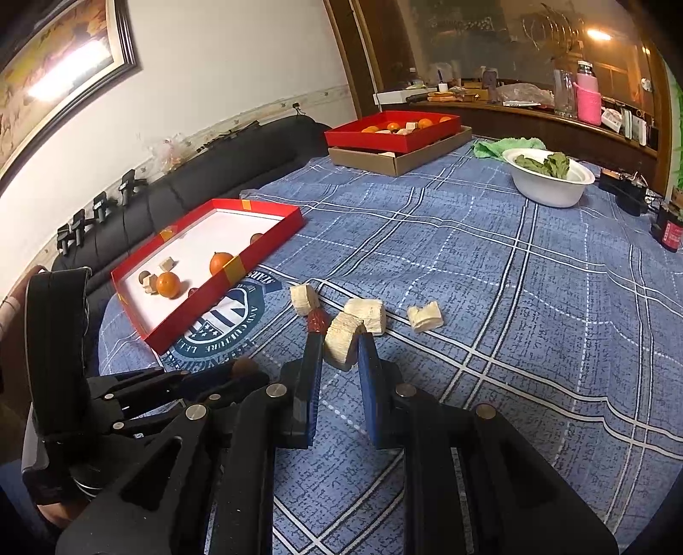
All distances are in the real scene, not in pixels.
Distance of point [379, 436] relative to point [382, 176]?
43.8 cm.
From the camera, how far is point [540, 187]?
24.4 cm.
depth from camera for point [379, 436]
6.3 cm.
Straight-line distance, point [145, 159] to point [540, 187]?
157.1 cm.
Give the depth of point [145, 159] relative to the camera.
100.4 cm.
Along the viewing direction, how far away is point [351, 455]?
12.5 cm.
What's the distance from my viewpoint to point [382, 176]?
43.4 cm.
In this picture, how far from the camera is point [296, 143]?
121.0 cm.
